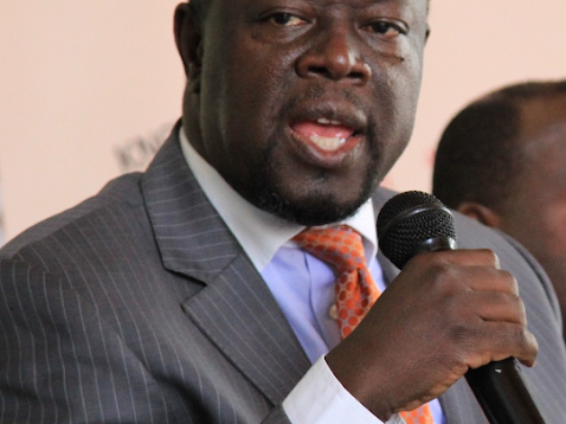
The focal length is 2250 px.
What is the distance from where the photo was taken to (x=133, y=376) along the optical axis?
3096mm

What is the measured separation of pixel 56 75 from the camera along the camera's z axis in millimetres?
5084

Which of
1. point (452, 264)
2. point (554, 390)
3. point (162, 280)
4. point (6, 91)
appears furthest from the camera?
point (6, 91)

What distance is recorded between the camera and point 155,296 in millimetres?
3347

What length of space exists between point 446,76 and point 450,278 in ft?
12.1

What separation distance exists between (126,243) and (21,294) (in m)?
0.36

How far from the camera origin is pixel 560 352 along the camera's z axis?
14.0 feet

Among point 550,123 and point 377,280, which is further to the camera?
point 550,123

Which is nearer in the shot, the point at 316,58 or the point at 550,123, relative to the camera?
the point at 316,58

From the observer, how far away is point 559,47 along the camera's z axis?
699 centimetres

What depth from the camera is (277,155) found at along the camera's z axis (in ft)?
11.5

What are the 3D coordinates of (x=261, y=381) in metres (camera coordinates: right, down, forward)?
(-0.03, 0.25, 3.32)

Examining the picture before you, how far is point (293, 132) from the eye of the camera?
3497mm

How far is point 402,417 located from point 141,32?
2.23 metres

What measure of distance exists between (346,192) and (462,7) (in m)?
3.22

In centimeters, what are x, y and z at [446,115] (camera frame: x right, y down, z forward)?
(47, -28, 646)

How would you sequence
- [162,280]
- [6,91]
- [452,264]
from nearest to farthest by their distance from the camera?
[452,264], [162,280], [6,91]

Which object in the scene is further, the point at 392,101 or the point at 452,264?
the point at 392,101

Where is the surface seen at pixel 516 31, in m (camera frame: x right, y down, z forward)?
(0.72, -0.55, 6.86)

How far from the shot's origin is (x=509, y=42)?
22.4 feet

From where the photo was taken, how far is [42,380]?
3.05 m

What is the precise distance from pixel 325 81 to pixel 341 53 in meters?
0.06

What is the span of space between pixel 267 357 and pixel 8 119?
1.76m
